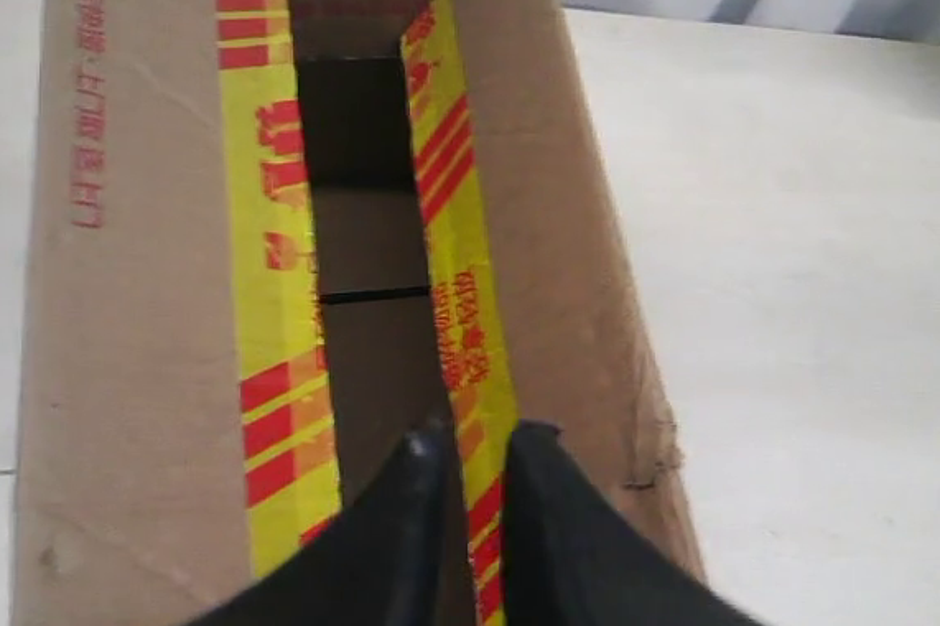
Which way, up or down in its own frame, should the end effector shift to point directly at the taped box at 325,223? You'd move down.
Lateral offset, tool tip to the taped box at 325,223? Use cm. Around 7.9 cm to the left.
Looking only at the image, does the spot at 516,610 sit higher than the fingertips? No.
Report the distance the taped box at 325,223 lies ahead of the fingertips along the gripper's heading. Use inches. 15.3 in.
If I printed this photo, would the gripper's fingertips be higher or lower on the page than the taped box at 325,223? The gripper's fingertips are lower in the photo.
